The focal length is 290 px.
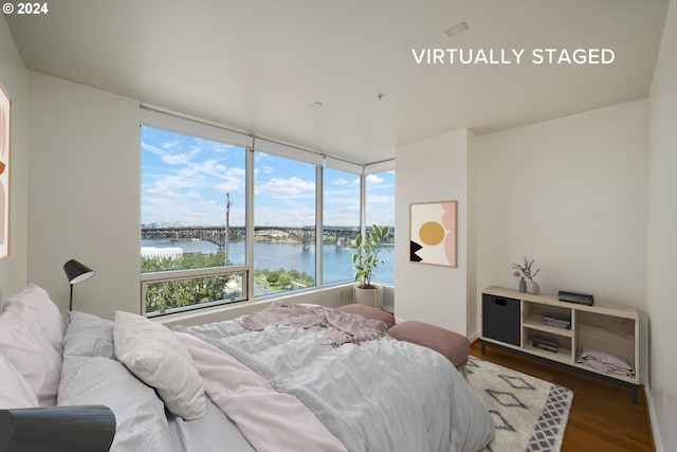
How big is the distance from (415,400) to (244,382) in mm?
839

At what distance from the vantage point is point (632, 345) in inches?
102

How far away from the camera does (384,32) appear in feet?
5.75

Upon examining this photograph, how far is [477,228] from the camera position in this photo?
3605 mm

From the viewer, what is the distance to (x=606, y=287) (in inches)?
109

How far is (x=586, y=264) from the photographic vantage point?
2.88 metres

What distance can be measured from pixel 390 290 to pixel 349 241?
1.13 meters

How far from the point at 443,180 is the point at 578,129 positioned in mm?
1372

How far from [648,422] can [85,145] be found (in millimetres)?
4899

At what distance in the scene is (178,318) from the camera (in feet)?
9.78

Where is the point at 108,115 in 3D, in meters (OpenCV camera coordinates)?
(-2.03, -0.97, 2.52)

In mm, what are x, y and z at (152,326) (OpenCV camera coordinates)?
(-909, 492, 1399)

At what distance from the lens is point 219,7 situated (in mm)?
1587

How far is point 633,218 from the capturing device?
2.64 m

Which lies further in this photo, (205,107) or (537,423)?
(205,107)

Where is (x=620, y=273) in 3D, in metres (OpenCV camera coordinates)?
(2.66, 0.45, 2.69)

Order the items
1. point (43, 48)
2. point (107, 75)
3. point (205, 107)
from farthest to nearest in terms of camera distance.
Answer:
point (205, 107) > point (107, 75) > point (43, 48)

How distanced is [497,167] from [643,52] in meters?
1.62

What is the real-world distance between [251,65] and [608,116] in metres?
3.32

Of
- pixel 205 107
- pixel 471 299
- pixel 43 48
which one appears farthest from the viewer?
pixel 471 299

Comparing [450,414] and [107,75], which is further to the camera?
[107,75]

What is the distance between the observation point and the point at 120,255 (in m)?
2.59

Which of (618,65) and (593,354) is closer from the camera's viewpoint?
(618,65)
